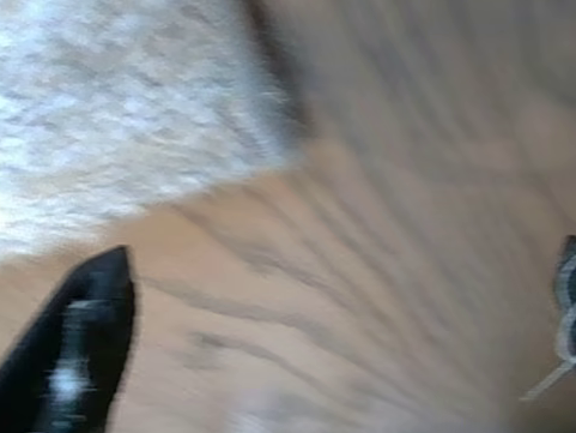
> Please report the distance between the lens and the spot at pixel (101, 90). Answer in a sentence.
That's 16.2 cm.
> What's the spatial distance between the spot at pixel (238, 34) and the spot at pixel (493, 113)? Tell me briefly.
Best guess: 6.7 cm.
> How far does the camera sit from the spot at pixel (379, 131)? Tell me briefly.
Looks like 19.9 cm.
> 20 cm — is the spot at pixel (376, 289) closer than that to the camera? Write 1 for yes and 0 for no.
0
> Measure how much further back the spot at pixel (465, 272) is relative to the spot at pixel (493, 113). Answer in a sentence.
My estimate is 8.0 cm.
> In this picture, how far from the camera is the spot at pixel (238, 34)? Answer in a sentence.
The depth is 16.7 cm.
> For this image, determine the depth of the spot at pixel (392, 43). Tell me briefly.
Close to 17.1 cm.
